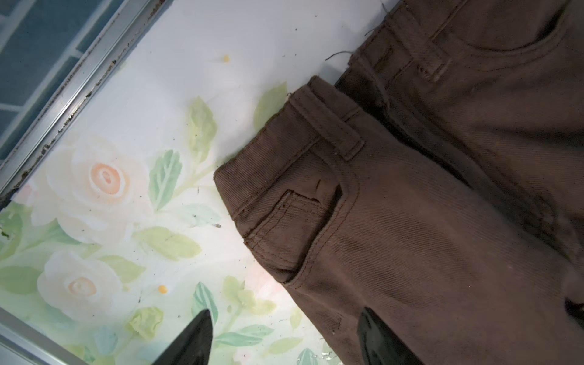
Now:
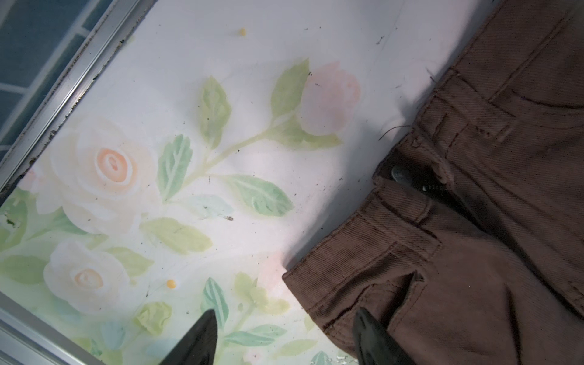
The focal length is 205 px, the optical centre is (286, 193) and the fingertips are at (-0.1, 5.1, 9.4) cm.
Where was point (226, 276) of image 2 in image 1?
[215, 279]
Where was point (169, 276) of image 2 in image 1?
[161, 282]
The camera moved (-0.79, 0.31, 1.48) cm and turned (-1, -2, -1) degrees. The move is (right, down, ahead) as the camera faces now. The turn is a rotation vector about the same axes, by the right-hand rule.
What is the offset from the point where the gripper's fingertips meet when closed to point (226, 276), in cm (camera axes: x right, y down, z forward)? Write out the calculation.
Same point in image 1: (215, 279)
Lens distortion: small
Corrected for the turn = (215, 279) rotated by (1, 2, 1) degrees = (222, 273)
Parallax in x = 222 - 226 = -4 px, too small to triangulate
Estimated depth ≈ 17.5 cm
Right of the camera ≈ -5.0 cm
Down from the camera ≈ 6.5 cm
From the fingertips = (right, down, depth) - fingertips = (-5.0, 6.5, 17.5) - (-0.1, 5.1, 9.4) = (-4.9, 1.4, 8.1) cm
Between the fingers? no
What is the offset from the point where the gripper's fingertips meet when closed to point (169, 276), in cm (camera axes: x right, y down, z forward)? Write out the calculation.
Same point in image 1: (161, 282)
Lens distortion: small
Corrected for the turn = (161, 282) rotated by (1, 2, 1) degrees = (170, 274)
Parallax in y = 274 - 276 = -2 px, too small to triangulate
Estimated depth ≈ 17.3 cm
Right of the camera ≈ -9.8 cm
Down from the camera ≈ 6.5 cm
From the fingertips = (right, down, depth) - fingertips = (-9.8, 6.5, 17.3) - (-0.1, 5.1, 9.4) = (-9.7, 1.4, 7.9) cm
Between the fingers? no
